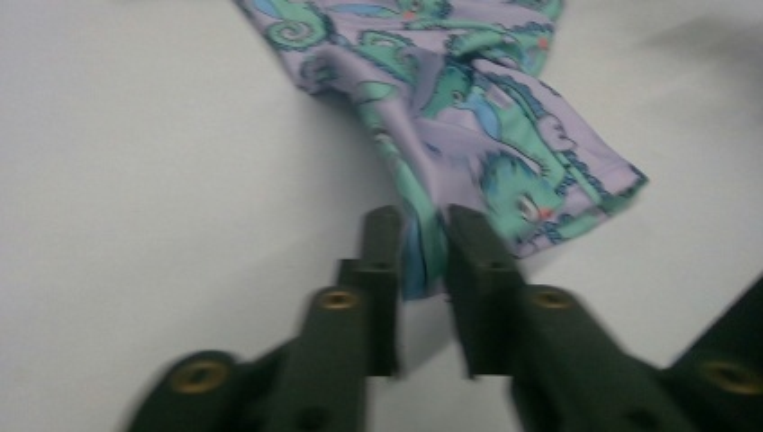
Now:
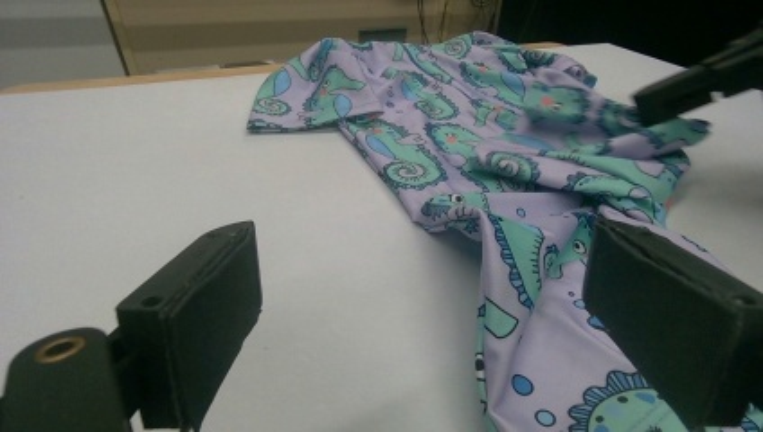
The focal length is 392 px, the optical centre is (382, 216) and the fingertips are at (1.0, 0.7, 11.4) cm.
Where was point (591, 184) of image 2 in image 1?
[466, 42]
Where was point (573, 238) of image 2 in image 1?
[450, 89]
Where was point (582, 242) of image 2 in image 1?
[461, 92]
